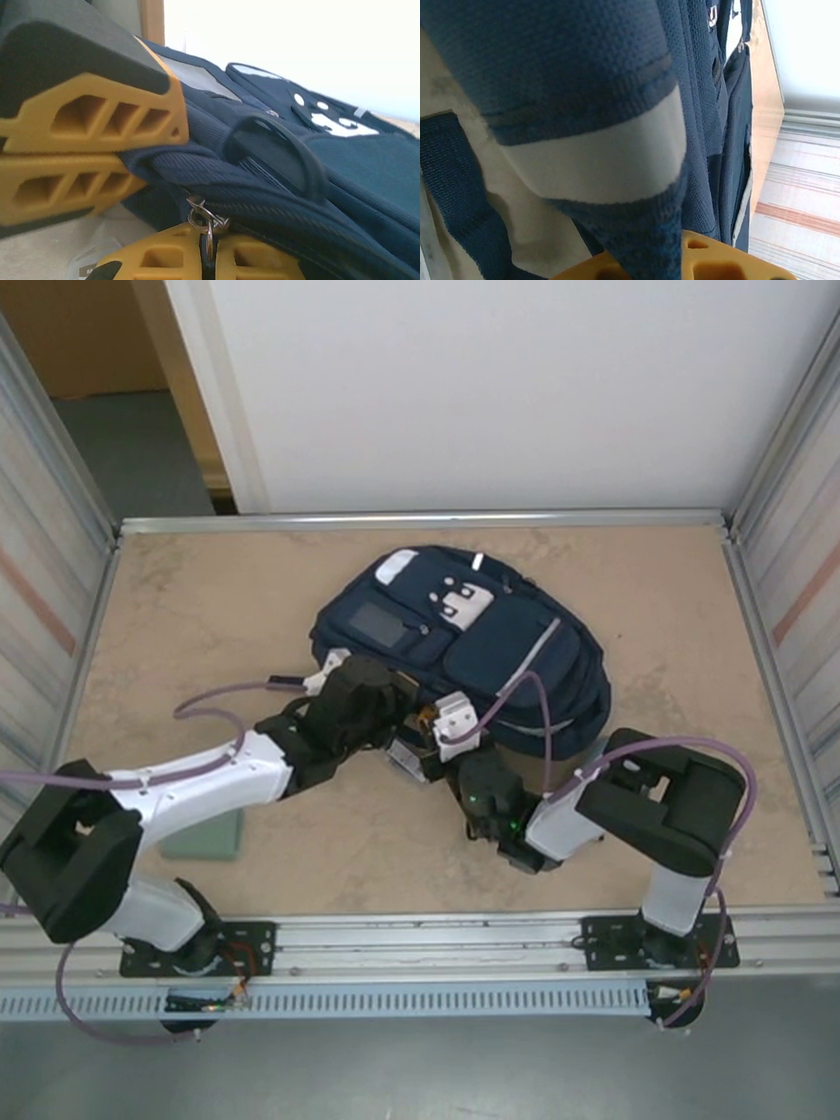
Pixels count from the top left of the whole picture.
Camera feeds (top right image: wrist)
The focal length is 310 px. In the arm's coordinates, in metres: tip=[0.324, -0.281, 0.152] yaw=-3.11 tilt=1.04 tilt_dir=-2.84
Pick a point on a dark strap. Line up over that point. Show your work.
Dark strap: pixel (457, 189)
Where the gripper would land: (457, 167)
Error right in the image ≈ -0.002 m
Error up in the image ≈ -0.011 m
Image right, in the arm's axes = (cos(yaw), sin(yaw)) = (cos(-3.11), sin(-3.11)) = (-1.000, -0.032)
Image up, in the arm's axes = (-sin(yaw), cos(yaw)) = (0.032, -1.000)
Move = error right × image right + error up × image up = -0.002 × (-1.000, -0.032) + (-0.011) × (0.032, -1.000) = (0.002, 0.011) m
Target = tip + move = (0.324, -0.281) + (0.002, 0.011) = (0.326, -0.270) m
Distance to move = √(0.002² + 0.011²) = 0.011 m
Lined up before moving (within 0.02 m)? 0.011 < 0.02, so yes
